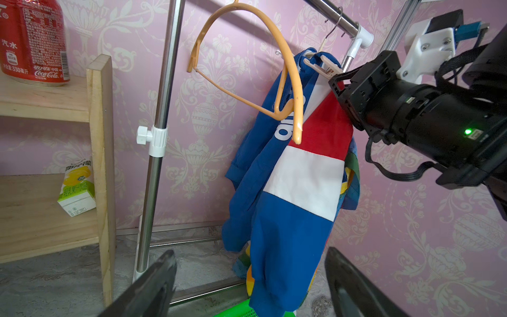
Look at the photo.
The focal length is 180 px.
Along the line the hand is pointing, how far ahead of the fingertips does the blue-red-white jacket at pixel <296, 192> lie in cm? No need to be exact. Return JSON.
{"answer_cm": 17}

Does the blue-red-white jacket at pixel <296, 192> lie on the left-hand or right-hand side of the gripper? Return JSON.
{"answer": "right"}

